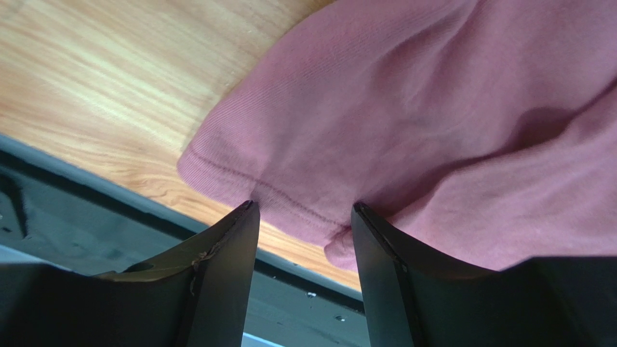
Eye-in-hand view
[request] Work out how far left or right the pink cloth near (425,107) is from the claw. In cm, please. Use signs: + is right.
[reply] 4.3
